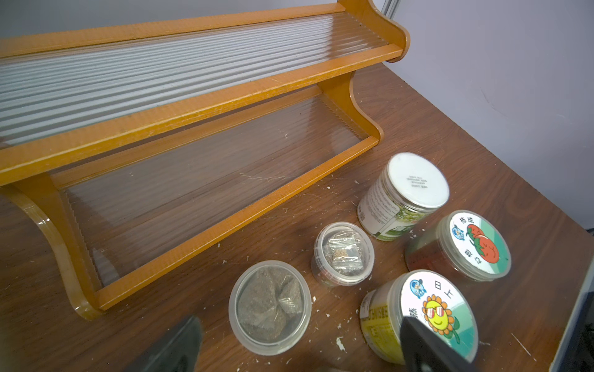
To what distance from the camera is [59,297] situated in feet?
0.730

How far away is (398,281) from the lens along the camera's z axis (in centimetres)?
21.6

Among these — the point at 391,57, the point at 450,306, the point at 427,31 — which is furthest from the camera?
the point at 427,31

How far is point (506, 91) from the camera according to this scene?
48.7 centimetres

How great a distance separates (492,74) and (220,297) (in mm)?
723

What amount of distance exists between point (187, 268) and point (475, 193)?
539mm

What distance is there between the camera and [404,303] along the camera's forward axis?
202 mm

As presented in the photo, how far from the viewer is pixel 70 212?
26.2 cm

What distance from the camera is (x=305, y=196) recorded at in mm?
348

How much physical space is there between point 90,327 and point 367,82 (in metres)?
0.689

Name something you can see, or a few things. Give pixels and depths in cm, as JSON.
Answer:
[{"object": "smaller tapered cup", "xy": [342, 254], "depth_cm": 24.1}, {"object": "wide tapered cup", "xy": [270, 306], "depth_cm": 20.1}]

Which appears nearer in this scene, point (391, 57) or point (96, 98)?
point (96, 98)

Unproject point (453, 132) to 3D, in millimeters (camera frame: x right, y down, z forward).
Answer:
(391, -162, 524)

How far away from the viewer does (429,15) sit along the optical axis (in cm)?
54.7

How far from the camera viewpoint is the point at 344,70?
26.0 centimetres

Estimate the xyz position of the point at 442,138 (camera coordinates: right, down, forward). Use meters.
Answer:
(0.350, -0.143, 0.504)

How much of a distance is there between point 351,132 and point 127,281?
0.417 meters

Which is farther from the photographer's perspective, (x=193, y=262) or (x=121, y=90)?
(x=193, y=262)
